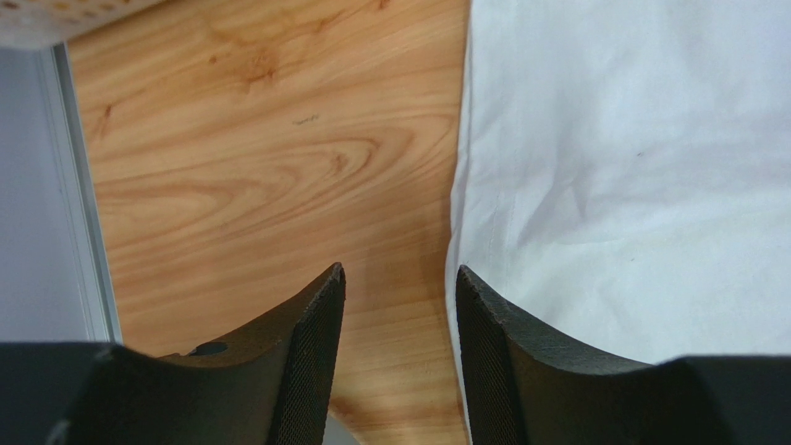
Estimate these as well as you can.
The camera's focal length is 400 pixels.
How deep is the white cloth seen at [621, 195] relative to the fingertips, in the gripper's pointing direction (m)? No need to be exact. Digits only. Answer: 0.03
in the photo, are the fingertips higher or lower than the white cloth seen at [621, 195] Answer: lower
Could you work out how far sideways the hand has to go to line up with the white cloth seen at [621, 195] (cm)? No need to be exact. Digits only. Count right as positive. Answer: 9
